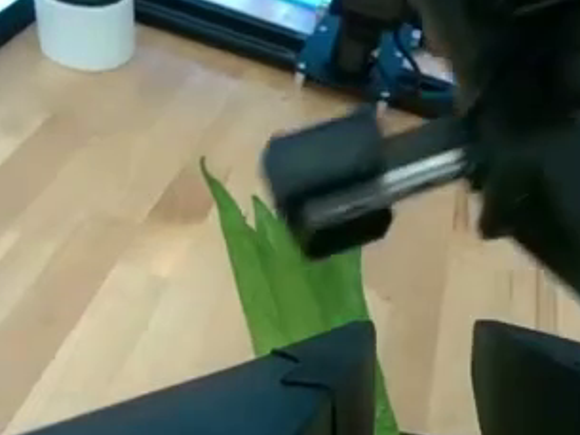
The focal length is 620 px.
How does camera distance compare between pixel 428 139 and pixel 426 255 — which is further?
pixel 426 255

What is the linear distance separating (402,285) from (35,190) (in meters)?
0.35

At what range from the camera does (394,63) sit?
2.862ft

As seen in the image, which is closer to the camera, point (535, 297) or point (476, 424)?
point (476, 424)

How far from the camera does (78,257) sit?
548 mm

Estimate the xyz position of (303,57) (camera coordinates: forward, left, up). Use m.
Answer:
(0.847, -0.021, 0.214)

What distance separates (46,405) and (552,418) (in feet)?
1.42

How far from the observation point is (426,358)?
1.747ft

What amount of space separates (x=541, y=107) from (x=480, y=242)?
51.9 cm

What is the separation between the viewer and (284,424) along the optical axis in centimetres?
5.4

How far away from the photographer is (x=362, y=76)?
843 mm

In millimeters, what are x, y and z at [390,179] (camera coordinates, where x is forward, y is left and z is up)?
(178, -30, 11)

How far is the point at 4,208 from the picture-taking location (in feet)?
1.89

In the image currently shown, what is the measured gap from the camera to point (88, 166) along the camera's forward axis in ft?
2.09

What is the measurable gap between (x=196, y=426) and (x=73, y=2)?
30.66 inches

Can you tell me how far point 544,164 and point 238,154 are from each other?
21.67 inches

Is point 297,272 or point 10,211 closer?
point 297,272

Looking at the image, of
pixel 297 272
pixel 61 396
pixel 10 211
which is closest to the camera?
pixel 297 272

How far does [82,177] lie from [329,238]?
0.49 m

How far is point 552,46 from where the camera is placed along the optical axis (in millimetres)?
160

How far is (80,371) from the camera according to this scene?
1.536 feet

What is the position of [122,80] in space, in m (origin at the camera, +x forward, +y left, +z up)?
(0.762, 0.193, 0.160)

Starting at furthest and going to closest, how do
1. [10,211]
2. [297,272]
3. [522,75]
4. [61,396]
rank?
1. [10,211]
2. [61,396]
3. [297,272]
4. [522,75]
